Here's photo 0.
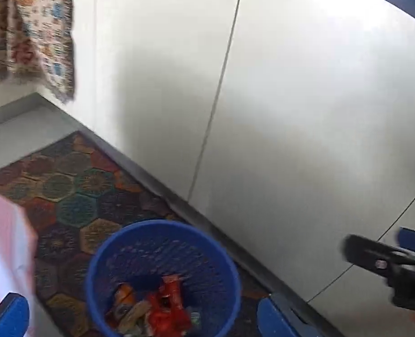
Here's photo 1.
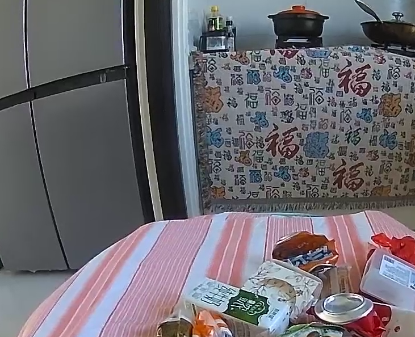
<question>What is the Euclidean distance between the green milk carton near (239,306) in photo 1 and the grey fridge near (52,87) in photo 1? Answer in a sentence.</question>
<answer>A string stretched from the green milk carton near (239,306) in photo 1 to the grey fridge near (52,87) in photo 1 would measure 1120 millimeters.</answer>
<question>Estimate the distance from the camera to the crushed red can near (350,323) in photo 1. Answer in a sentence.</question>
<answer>The camera is separated from the crushed red can near (350,323) in photo 1 by 288 millimeters.</answer>
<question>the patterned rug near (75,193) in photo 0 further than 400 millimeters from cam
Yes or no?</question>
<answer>yes</answer>
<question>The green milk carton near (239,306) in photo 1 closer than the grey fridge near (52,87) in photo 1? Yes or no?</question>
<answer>yes</answer>
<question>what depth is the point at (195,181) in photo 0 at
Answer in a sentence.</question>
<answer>Looking through the camera, the point at (195,181) in photo 0 is about 714 millimeters away.</answer>
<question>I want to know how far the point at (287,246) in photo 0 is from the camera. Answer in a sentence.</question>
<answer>The depth of the point at (287,246) in photo 0 is 615 millimeters.</answer>
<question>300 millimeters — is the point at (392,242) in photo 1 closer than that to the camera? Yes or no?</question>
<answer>no</answer>
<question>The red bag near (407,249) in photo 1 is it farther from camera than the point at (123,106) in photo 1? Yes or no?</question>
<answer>no</answer>
